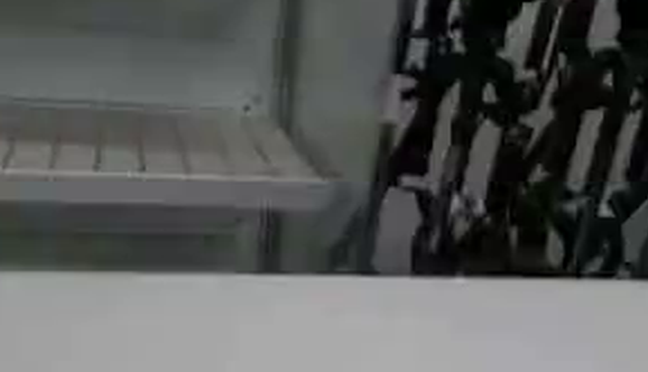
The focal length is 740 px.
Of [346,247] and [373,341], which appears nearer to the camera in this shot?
[373,341]

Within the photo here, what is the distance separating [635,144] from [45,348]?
1.264 metres

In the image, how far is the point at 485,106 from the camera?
110.9 cm

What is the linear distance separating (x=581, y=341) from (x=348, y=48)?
56.6 cm

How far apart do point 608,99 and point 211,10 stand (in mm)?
630

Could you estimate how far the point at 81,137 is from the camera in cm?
105.7

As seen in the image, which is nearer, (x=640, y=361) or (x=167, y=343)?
(x=167, y=343)

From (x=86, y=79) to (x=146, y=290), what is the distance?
0.850 m

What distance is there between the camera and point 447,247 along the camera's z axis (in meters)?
1.165

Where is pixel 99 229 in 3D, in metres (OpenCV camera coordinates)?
(-0.395, 0.075, 1.262)

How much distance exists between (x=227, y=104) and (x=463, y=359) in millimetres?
937

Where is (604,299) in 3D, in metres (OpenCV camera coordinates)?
(0.202, 0.085, 0.576)

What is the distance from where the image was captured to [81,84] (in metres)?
1.237

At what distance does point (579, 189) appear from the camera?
4.257 ft

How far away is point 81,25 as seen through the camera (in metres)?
1.212

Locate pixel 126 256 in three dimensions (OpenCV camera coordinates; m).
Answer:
(-0.350, 0.124, 1.272)

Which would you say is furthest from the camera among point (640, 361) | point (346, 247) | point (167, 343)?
point (346, 247)

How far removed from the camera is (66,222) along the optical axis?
123.7cm

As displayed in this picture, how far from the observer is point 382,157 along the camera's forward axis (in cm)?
88.8

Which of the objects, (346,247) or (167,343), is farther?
(346,247)

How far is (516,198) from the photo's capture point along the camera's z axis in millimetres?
1102

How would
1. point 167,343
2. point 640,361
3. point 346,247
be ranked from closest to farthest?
point 167,343 → point 640,361 → point 346,247

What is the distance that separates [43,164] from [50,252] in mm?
355
